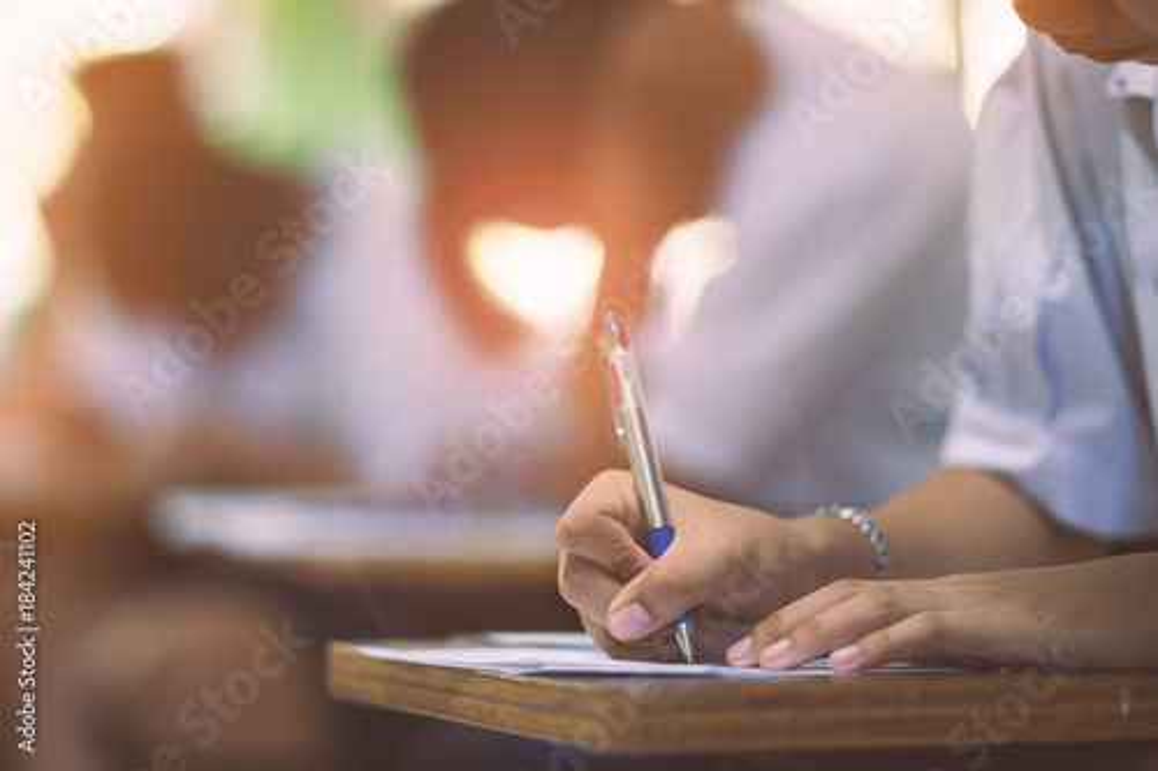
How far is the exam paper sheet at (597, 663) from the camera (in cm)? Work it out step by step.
Edge pixels: (382, 659), (907, 663)
Actual span ≈ 18.5 cm
Span in the image = √((907 − 382)² + (663 − 659)²) = 525 px
Focal length ≈ 3570 px
Distance from the camera = focal length × actual span / span in the image = 3570 × 18.5 / 525 = 125.8 cm
